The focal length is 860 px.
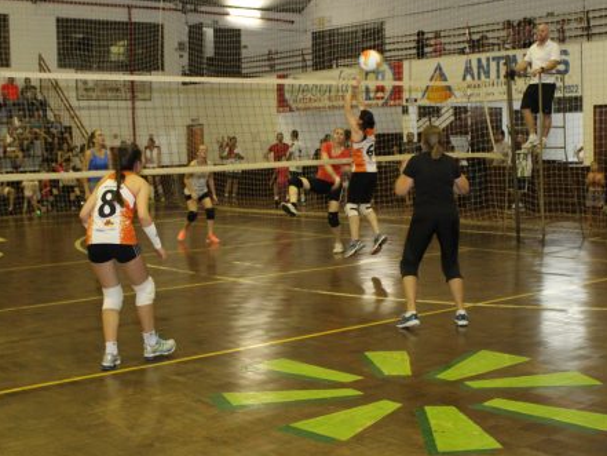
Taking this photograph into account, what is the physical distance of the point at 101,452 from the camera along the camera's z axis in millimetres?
5268

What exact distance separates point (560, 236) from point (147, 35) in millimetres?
20744

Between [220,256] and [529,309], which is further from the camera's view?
[220,256]

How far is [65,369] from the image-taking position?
732cm

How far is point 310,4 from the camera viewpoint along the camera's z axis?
109ft

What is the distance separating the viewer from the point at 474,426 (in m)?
5.54

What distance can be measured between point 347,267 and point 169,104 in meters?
21.0

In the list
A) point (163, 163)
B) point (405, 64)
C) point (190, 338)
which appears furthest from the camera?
point (163, 163)

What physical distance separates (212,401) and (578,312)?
456cm

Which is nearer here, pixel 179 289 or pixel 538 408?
pixel 538 408

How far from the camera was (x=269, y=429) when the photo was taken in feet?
18.5

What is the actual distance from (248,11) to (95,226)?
28.2m

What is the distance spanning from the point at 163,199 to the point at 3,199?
4953 mm

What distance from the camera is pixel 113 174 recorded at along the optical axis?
7.23 metres

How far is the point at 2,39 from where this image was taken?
29.4 meters

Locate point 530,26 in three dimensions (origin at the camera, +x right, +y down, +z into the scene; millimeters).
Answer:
(5647, -4998, 21367)

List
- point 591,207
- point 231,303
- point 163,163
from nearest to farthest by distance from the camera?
point 231,303 → point 591,207 → point 163,163

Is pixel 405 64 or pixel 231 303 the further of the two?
pixel 405 64

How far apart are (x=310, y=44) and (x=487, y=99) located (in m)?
12.4

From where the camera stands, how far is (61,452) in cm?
530

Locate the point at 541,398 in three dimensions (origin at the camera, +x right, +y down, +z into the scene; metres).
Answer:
(1.68, 1.21, 6.10)

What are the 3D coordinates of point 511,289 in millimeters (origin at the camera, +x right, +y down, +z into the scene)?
(2543, 757, 10554)

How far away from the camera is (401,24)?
1123 inches
